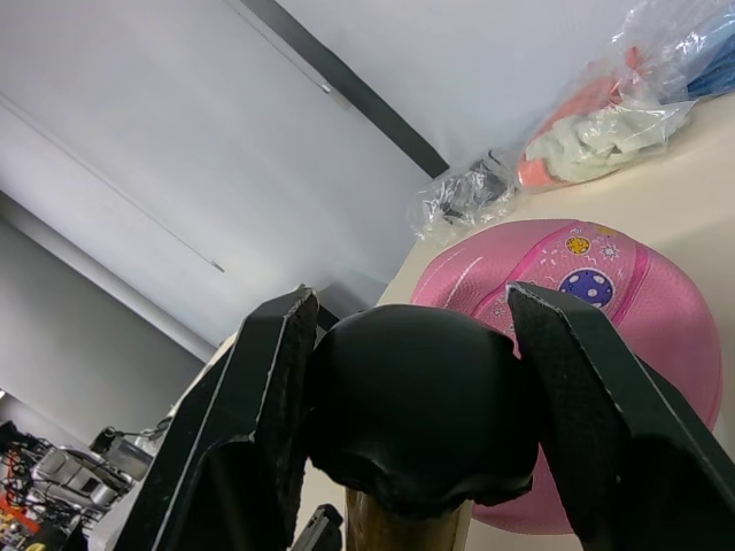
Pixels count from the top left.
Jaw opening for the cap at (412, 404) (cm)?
approx. 3.9 centimetres
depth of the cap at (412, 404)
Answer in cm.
approx. 7.1 centimetres
